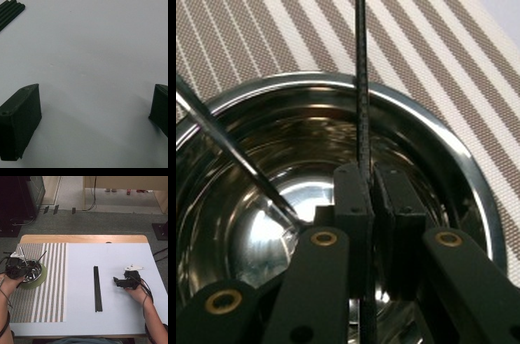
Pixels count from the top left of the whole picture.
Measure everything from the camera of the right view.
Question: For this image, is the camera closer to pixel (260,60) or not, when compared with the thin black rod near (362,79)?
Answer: no

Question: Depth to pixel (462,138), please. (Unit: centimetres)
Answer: Its depth is about 19.2 cm.

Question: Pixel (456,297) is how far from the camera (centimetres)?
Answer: Depth: 5.5 cm.

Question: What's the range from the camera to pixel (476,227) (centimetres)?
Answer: Around 12.1 cm.

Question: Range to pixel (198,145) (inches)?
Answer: It's 4.8 in away.

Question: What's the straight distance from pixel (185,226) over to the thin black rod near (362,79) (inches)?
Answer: About 3.8 in apart.

